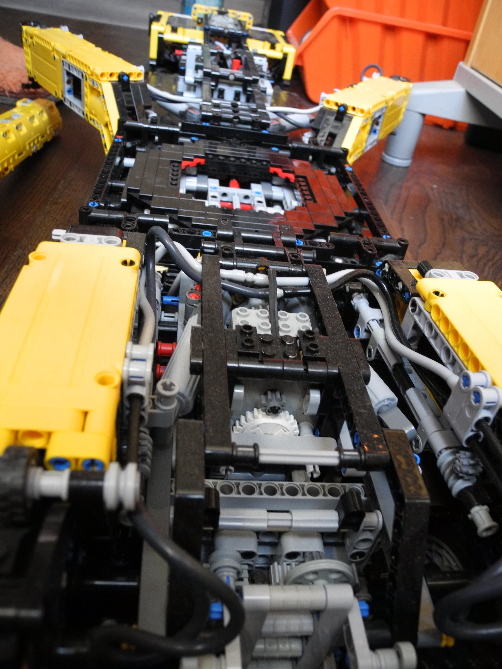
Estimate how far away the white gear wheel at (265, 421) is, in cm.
20.9
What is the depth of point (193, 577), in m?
0.129
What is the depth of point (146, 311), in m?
0.210
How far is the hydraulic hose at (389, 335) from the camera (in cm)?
22.9
